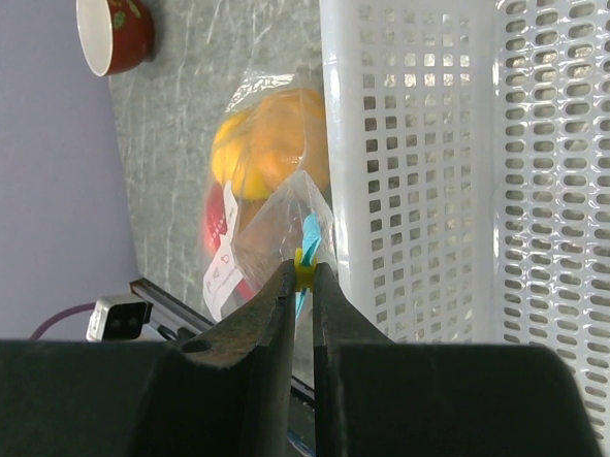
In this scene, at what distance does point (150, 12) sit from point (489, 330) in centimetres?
52.5

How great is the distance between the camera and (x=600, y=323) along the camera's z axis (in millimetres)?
220

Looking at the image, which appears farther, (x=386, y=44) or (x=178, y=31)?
(x=178, y=31)

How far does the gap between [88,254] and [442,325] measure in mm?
664

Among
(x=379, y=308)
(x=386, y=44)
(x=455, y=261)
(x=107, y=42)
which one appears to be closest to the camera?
(x=386, y=44)

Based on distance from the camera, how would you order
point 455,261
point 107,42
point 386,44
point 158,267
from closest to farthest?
point 386,44
point 455,261
point 107,42
point 158,267

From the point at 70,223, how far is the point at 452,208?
66.4 centimetres

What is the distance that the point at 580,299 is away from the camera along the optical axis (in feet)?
0.74

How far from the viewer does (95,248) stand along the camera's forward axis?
729mm

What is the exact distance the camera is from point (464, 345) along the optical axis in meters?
0.03

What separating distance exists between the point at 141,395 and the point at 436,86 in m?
0.22

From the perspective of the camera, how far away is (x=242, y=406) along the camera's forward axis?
6.3cm

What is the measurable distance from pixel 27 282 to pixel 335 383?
776 mm

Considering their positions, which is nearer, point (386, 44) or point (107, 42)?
point (386, 44)

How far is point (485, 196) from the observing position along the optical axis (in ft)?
0.80

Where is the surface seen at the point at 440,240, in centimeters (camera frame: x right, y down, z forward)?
(8.0, 0.7, 23.7)

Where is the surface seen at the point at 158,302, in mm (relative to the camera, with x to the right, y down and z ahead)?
(-250, 127, 703)

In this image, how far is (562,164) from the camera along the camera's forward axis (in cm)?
21.5

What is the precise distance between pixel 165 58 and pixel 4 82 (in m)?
0.28

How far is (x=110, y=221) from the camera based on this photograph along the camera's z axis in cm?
73.8

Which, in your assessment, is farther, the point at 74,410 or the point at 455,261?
the point at 455,261

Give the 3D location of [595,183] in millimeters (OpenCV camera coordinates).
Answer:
(153, -24, 206)

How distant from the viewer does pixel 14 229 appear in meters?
0.64
